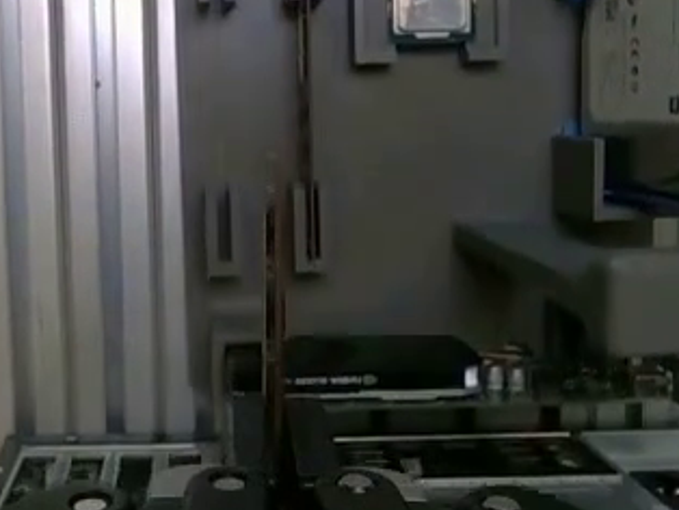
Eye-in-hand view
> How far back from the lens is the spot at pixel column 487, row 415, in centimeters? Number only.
40.3
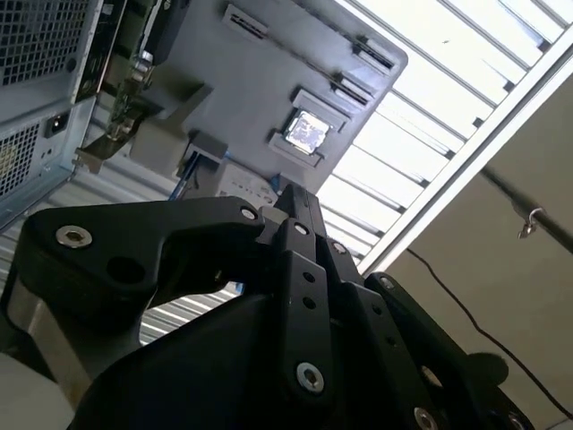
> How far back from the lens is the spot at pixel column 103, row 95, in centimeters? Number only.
34.2
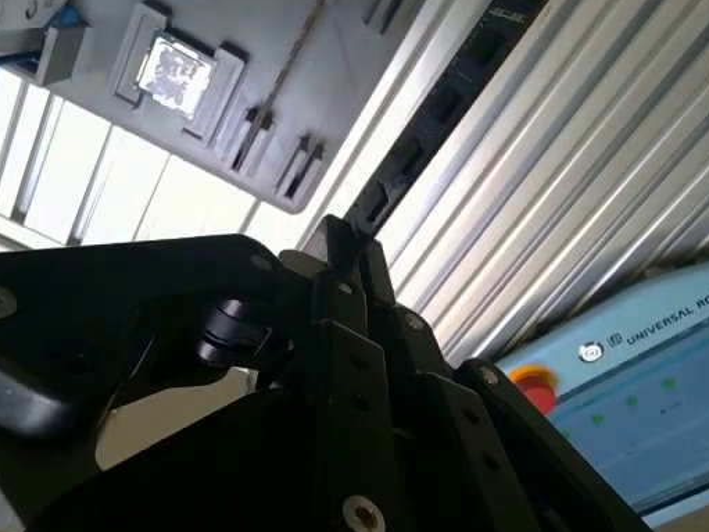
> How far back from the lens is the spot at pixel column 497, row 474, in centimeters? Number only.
7.9
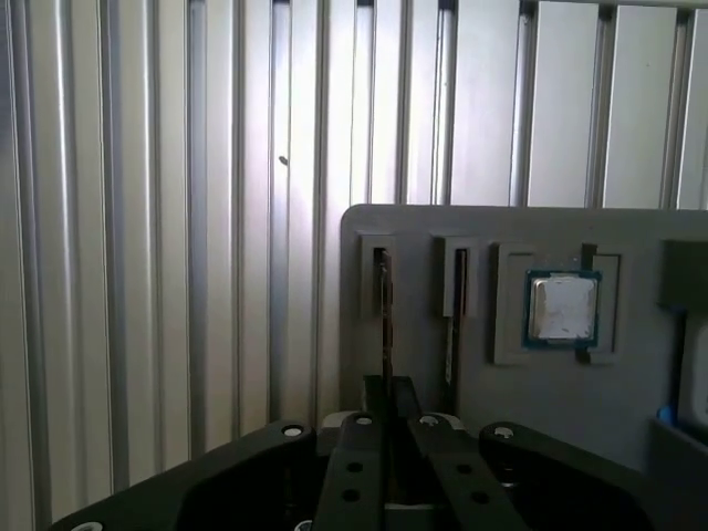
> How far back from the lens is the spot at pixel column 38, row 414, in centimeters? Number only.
21.7
